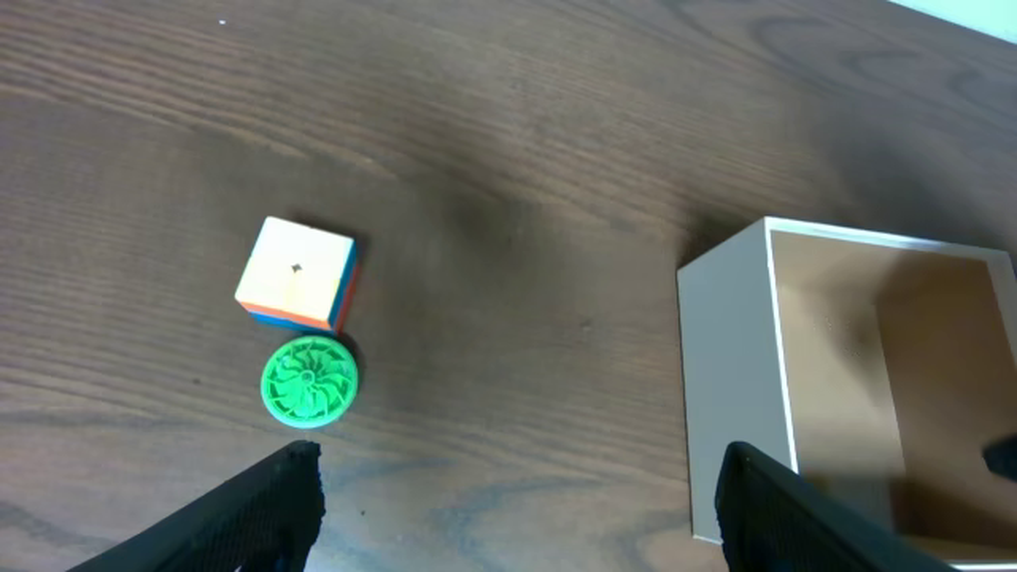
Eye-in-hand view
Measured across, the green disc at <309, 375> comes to 2.0 inches.
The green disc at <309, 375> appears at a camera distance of 11.3 inches.
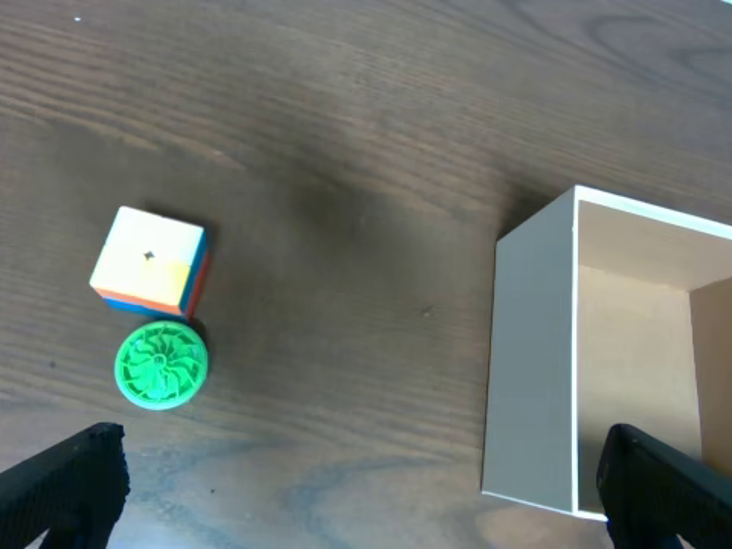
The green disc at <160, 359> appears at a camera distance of 11.3 inches.
